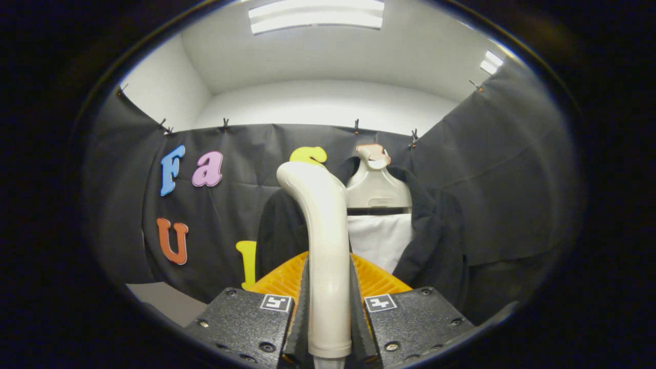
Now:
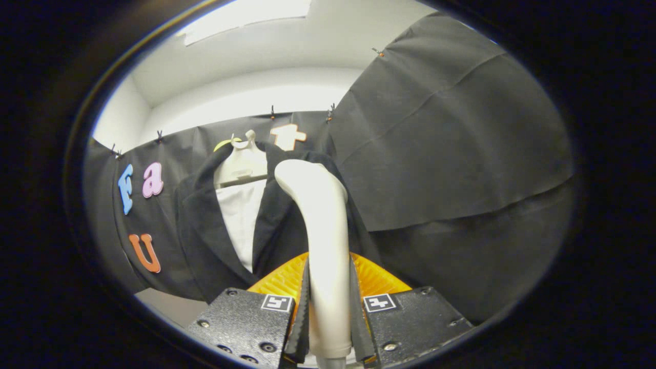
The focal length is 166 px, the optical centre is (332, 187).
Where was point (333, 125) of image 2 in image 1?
[419, 154]
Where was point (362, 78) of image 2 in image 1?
[458, 110]
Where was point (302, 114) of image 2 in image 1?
[386, 134]
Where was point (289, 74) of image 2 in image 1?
[368, 89]
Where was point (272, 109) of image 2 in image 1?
[357, 124]
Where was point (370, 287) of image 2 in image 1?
on the gripper
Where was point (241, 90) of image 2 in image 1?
[318, 97]
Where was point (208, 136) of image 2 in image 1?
[285, 138]
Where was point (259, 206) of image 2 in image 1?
[404, 246]
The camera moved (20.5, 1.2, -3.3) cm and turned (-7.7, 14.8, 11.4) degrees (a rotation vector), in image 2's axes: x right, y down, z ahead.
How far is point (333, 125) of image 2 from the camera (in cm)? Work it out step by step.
Same point in image 1: (419, 154)
Lens distortion: too large to triangulate
Depth by eye ≈ 93.7 cm
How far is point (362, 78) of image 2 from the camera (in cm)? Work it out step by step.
Same point in image 1: (458, 110)
Lens distortion: too large to triangulate
Depth by eye ≈ 57.4 cm
